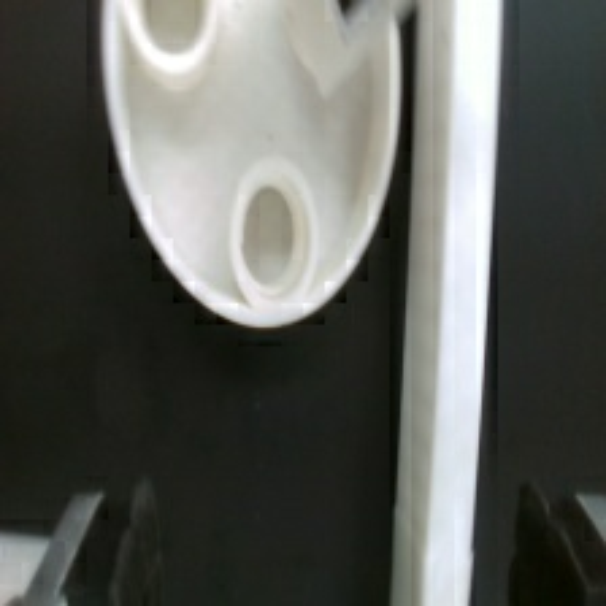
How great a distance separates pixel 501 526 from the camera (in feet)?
0.71

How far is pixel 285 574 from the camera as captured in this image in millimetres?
193

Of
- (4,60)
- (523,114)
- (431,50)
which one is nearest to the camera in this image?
(4,60)

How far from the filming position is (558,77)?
8.16 inches

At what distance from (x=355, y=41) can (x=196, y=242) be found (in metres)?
0.07

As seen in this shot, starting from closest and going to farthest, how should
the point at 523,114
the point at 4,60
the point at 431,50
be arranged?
the point at 4,60, the point at 431,50, the point at 523,114

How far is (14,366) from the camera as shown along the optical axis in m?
0.16

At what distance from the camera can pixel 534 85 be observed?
20.4 cm

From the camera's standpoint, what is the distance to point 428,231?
179mm

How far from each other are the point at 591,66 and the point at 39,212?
0.821ft

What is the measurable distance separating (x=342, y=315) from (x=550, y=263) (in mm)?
108

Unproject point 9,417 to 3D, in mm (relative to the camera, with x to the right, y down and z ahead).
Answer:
(-114, 26, 163)

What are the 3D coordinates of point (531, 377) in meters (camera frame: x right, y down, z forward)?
(0.112, 0.022, 0.215)

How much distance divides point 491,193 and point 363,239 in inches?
2.12

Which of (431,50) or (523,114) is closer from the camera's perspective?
(431,50)

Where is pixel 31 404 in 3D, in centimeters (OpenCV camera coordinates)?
(-10.6, 2.3, 16.5)

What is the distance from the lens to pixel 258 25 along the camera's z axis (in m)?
0.17

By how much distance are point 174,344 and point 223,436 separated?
3.0cm

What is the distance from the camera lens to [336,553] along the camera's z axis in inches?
7.79

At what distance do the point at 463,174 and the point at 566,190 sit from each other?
0.263 ft

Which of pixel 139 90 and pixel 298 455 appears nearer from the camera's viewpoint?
pixel 139 90

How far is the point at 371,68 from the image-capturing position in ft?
0.59
